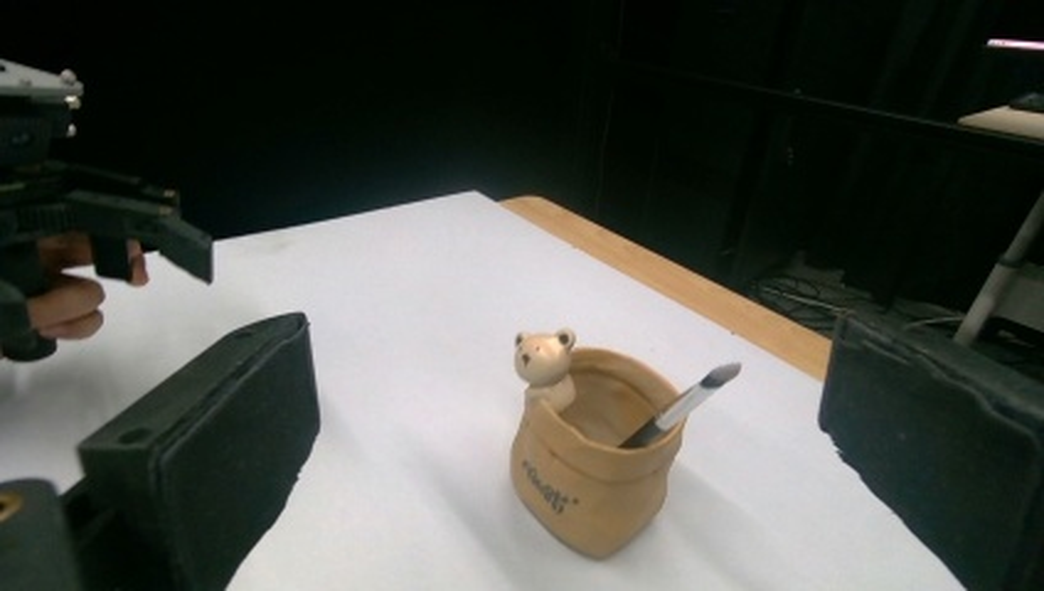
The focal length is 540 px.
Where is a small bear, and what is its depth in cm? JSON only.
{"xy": [542, 350], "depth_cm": 24.8}
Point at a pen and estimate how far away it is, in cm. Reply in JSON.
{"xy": [693, 397], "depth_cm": 18.5}
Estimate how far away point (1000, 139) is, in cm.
82.5
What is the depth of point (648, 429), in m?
0.222
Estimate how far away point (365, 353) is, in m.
0.403
